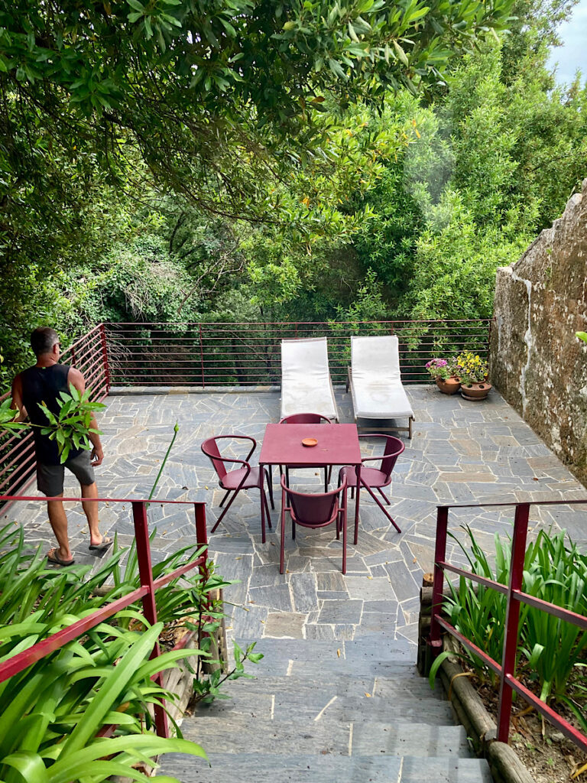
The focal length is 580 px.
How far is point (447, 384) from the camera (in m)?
8.77
